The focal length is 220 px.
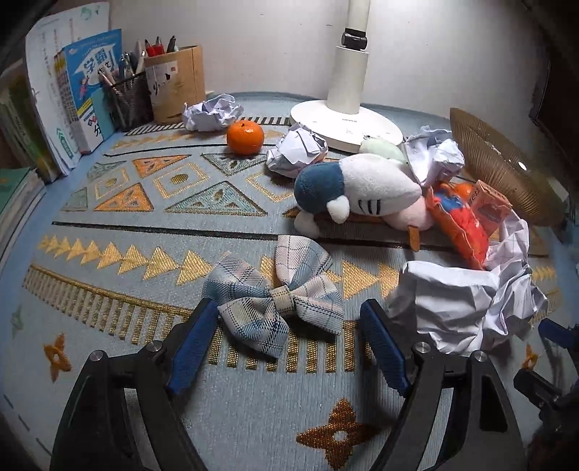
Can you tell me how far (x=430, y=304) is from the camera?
8.1cm

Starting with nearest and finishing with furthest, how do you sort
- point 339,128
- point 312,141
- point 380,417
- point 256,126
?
1. point 380,417
2. point 312,141
3. point 256,126
4. point 339,128

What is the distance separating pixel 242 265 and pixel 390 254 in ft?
0.342

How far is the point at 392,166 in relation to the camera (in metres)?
0.125

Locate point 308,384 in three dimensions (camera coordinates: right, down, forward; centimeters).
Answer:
(1.1, 7.4, 9.8)

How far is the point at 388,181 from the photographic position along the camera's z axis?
0.117m

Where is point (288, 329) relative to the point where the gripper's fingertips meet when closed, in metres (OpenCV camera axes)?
(0.001, 0.014, -0.014)

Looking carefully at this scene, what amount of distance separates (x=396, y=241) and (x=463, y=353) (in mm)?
102

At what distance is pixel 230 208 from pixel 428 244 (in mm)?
164

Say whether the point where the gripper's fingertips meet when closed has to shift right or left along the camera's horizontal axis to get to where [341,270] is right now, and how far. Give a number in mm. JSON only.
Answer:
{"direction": "right", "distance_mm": 36}

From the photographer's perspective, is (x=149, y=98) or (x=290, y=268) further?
(x=149, y=98)

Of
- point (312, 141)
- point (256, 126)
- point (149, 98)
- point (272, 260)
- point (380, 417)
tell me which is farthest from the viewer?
point (149, 98)

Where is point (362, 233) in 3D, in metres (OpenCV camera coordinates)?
(0.056, -0.007, 0.160)

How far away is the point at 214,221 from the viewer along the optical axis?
0.161m

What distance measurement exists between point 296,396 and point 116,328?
11.7cm

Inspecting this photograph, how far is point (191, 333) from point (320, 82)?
38.6 centimetres

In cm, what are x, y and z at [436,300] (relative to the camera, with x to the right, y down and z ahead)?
(6.6, 2.6, 8.0)

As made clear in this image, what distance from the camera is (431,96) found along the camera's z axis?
27.8 centimetres

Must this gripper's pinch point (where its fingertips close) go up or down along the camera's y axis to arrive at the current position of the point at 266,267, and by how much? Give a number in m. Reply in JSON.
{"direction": "up", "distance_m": 0.019}

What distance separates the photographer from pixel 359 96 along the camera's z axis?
254 millimetres

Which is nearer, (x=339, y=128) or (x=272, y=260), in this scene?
(x=272, y=260)

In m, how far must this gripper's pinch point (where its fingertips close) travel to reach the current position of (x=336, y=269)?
0.038

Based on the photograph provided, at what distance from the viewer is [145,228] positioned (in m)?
0.154

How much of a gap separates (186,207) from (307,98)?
0.952ft

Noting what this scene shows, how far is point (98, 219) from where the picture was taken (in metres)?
0.157

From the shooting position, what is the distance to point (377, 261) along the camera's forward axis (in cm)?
14.6
